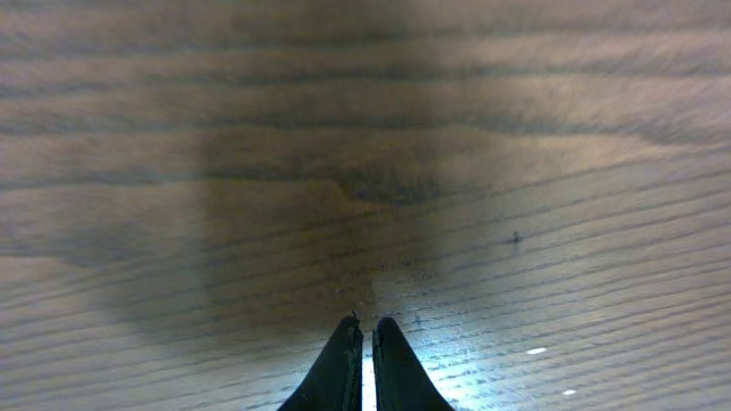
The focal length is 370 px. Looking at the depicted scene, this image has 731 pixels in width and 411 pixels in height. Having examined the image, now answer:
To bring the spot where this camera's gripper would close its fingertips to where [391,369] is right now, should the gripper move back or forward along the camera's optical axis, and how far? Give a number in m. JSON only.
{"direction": "back", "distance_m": 0.029}

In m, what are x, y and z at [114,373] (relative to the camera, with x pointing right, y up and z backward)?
(-0.073, -0.048, -0.105)

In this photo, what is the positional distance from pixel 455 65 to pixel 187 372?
11.7 centimetres

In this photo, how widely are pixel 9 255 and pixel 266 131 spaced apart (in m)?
0.078

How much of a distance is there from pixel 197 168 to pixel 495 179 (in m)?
0.085

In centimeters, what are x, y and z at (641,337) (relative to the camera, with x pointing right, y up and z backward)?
(8.6, -4.2, -11.6)

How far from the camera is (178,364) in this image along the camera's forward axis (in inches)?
4.19

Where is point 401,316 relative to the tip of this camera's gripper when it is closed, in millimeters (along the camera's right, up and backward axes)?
(11, 1, -15)

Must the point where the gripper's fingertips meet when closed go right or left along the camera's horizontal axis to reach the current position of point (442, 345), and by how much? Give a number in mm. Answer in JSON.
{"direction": "right", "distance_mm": 23}

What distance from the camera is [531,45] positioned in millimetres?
107

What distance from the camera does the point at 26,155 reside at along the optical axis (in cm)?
10.0

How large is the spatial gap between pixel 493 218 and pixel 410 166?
1.16 inches

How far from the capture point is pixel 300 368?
0.109 meters

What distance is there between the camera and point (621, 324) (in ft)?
0.377

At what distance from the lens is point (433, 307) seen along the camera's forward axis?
0.362ft

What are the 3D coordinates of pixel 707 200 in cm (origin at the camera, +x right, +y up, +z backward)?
(10.5, 0.2, -11.4)

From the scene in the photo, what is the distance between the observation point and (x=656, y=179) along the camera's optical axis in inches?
4.42

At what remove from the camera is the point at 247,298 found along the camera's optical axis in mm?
106

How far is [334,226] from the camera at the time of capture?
10.7cm

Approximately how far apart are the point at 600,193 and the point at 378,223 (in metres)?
0.068

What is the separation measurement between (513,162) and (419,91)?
0.034 m

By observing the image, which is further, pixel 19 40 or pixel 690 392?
pixel 690 392

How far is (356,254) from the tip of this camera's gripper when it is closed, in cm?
2.3
